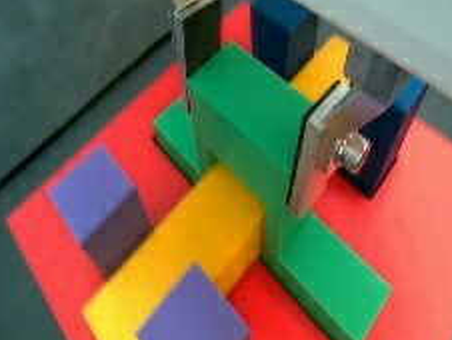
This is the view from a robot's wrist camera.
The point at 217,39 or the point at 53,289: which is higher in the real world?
the point at 217,39
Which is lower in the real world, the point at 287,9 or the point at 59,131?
the point at 59,131
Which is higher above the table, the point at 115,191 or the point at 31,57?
the point at 115,191
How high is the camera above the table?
around 8.6 inches
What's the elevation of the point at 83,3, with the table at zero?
around 2.1 inches
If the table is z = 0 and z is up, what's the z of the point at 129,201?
around 4.2 inches
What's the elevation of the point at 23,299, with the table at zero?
around 0.0 inches
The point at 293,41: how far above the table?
around 4.0 inches
